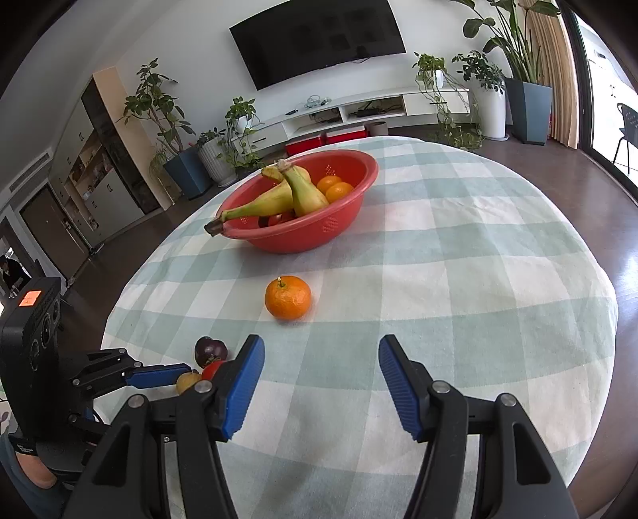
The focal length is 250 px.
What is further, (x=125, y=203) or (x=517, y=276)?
(x=125, y=203)

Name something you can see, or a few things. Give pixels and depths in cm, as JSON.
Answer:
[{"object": "red bowl", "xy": [319, 232], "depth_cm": 22.6}, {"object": "mandarin", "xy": [288, 298], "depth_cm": 18.4}]

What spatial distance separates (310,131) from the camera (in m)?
1.798

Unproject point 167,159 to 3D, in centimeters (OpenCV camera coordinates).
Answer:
(-172.3, -133.4, 213.2)

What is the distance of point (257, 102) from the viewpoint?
1809mm

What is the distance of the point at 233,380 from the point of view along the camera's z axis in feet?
0.265

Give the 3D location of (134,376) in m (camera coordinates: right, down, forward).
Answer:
(-0.149, 0.079, 0.142)

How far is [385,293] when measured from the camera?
0.616ft

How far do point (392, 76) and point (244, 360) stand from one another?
2303mm

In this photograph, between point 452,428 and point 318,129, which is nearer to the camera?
point 452,428

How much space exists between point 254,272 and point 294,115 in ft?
6.311

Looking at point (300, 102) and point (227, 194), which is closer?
point (227, 194)

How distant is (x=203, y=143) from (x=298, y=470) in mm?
2483

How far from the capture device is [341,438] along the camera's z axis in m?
0.124

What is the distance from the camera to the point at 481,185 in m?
0.247

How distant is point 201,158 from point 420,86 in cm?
203.0

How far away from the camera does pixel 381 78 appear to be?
151.3 cm

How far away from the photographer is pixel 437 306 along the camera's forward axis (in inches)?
6.46
